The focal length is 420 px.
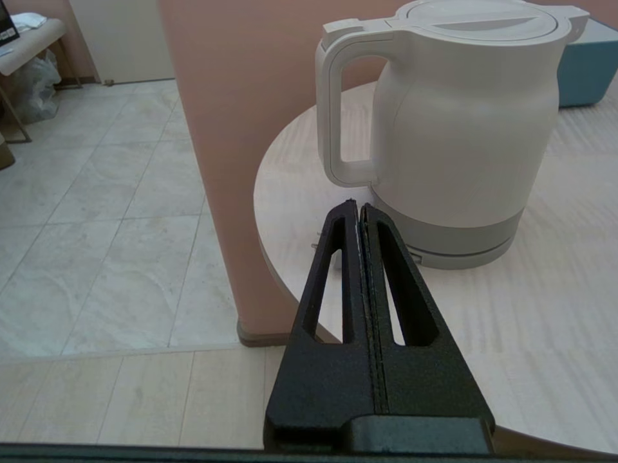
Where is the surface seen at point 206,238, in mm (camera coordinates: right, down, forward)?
(-383, 29, 1598)

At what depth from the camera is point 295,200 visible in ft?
1.45

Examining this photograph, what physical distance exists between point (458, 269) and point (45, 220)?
1830 millimetres

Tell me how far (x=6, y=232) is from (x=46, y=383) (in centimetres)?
80.6

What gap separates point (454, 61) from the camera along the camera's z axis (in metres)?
0.26

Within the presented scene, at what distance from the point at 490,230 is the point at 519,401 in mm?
132

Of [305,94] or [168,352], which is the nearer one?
[305,94]

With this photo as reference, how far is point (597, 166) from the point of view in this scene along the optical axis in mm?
472

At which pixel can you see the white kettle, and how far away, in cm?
[463, 121], 27.9 cm

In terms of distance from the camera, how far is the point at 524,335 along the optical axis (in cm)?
30.8

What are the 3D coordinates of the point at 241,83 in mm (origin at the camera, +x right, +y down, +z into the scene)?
(-111, -247, 707)

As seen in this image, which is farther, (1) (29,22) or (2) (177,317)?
(1) (29,22)

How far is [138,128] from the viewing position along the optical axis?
2.25m

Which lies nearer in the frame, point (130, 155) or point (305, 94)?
point (305, 94)

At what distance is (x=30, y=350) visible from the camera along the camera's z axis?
1.27 metres

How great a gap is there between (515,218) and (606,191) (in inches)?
6.96

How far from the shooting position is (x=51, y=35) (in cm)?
233.1

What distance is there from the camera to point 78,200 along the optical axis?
181.8cm
